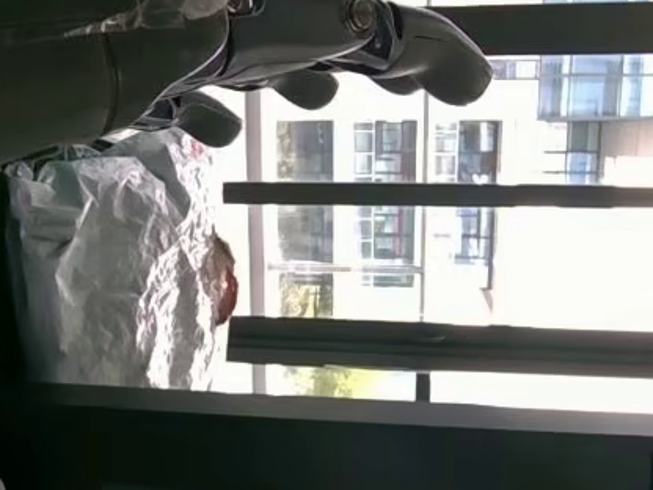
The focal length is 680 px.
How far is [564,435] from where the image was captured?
0.32 m

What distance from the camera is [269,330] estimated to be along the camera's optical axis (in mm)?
1769

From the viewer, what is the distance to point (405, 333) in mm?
1685

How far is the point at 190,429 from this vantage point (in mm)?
353

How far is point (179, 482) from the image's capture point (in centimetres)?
35.7

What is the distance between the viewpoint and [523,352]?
5.341 feet

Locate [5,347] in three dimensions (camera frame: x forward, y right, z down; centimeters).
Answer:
(40.4, -19.4, 6.2)

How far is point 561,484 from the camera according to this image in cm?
32.0

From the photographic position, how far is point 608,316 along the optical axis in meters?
1.61

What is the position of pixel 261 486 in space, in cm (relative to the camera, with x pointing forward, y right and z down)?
(34.8, -3.4, 12.6)

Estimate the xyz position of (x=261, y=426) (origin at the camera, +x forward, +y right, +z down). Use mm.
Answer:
(346, -34, 94)

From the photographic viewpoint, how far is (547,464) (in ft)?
1.05

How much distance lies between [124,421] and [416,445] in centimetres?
15.6
